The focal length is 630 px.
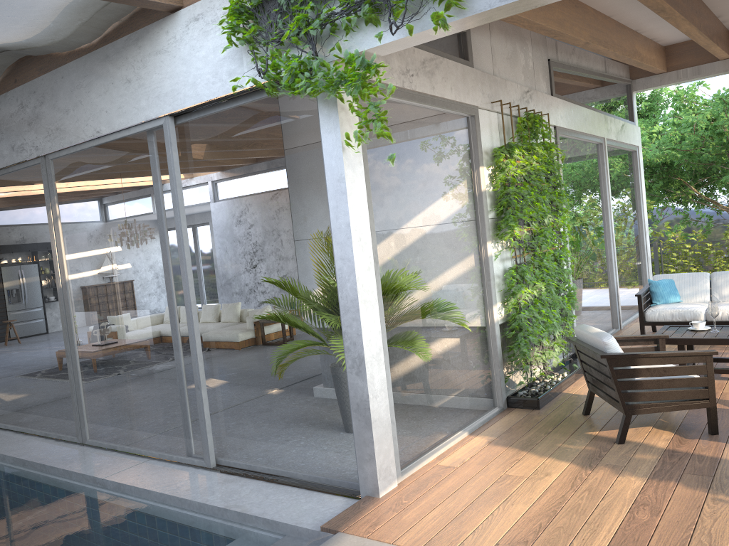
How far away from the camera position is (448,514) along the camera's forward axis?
11.9ft

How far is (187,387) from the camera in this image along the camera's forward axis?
16.3 feet

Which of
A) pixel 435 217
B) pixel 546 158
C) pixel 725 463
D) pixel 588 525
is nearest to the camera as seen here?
pixel 588 525

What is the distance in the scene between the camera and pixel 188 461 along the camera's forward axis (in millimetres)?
5047

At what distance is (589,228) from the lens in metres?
7.98

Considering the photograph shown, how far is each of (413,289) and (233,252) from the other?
1.34 meters

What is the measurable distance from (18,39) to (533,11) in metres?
4.15

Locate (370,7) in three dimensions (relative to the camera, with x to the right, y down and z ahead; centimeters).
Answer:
(3, -146, 347)

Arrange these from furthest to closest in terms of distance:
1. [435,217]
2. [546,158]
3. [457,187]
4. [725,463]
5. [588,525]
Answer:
[546,158], [457,187], [435,217], [725,463], [588,525]

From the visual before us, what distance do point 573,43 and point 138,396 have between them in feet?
17.6

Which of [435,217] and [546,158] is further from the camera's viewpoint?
[546,158]

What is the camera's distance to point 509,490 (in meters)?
3.85

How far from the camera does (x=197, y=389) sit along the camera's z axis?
4885 mm

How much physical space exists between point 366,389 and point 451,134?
2310mm

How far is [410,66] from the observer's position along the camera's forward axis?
4.54 m

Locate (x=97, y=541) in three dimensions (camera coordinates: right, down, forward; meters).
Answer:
(-1.68, 1.69, 3.97)

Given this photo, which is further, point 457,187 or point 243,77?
point 457,187

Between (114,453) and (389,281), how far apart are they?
3.12 metres

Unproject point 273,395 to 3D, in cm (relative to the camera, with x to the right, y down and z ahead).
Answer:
(-65, 88, 453)

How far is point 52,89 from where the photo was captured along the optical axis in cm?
562

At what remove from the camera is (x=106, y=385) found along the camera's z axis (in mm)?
5640

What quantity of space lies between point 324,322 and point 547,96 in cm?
413

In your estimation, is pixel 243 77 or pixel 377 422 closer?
pixel 377 422
